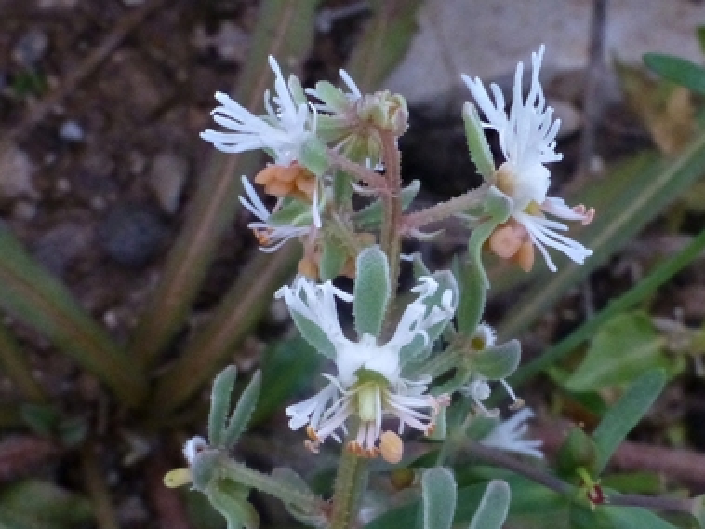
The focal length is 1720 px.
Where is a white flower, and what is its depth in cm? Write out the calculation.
Position in the image: (529, 170)
Edge pixels: (518, 64), (549, 269)
Size in the image = √((549 − 518)² + (269 − 64)²) = 207 px
Physical size ≈ 1.2 cm
Depth = focal length × physical size / size in the image = 1720 × 1.2 / 207 = 10.0 cm
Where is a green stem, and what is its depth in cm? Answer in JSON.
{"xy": [670, 265], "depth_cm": 13.4}
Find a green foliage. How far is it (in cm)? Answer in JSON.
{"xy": [371, 291], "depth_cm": 9.8}
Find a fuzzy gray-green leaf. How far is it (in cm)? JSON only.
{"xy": [438, 515], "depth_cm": 10.5}
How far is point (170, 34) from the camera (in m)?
0.179
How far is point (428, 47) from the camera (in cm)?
18.6
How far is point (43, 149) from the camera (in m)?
0.174
